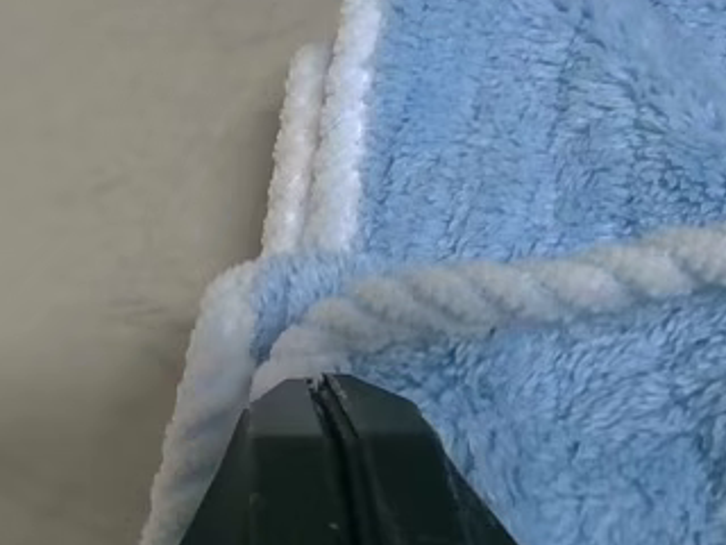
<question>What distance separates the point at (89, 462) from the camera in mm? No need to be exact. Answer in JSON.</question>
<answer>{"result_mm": 145}</answer>
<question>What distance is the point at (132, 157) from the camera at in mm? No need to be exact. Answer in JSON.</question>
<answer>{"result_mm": 181}</answer>
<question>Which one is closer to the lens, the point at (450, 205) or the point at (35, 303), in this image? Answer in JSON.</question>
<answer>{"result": "point at (450, 205)"}</answer>
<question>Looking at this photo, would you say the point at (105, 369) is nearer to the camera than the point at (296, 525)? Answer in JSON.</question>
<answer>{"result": false}</answer>
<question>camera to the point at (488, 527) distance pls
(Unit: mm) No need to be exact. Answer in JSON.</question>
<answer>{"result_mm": 70}</answer>
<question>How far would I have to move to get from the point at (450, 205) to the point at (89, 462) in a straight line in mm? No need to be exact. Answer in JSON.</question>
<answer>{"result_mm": 73}</answer>
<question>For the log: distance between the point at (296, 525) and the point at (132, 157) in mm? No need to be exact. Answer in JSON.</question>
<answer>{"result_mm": 129}</answer>
